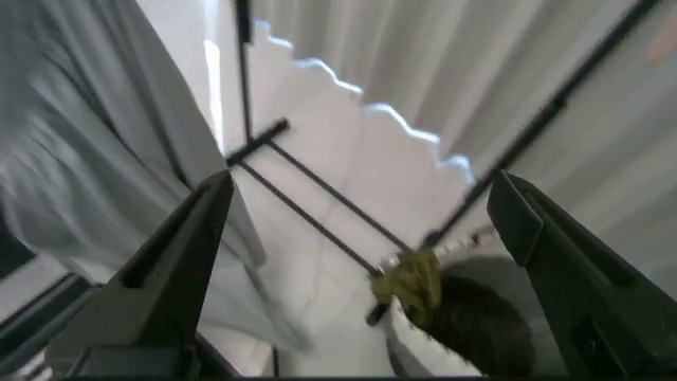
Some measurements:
Input: Checking: how far is the spot at (464, 86) from my camera right now, in centimetres? A rough figure will do. Say it as you would aloud.
Output: one hundred twenty-two centimetres
Input: Identify whichever of the spot at (450, 174) and the spot at (298, 227) lies farther from the camera.
Output: the spot at (450, 174)
Input: which one is more distant the spot at (352, 192) or the spot at (378, 123)
Output: the spot at (378, 123)
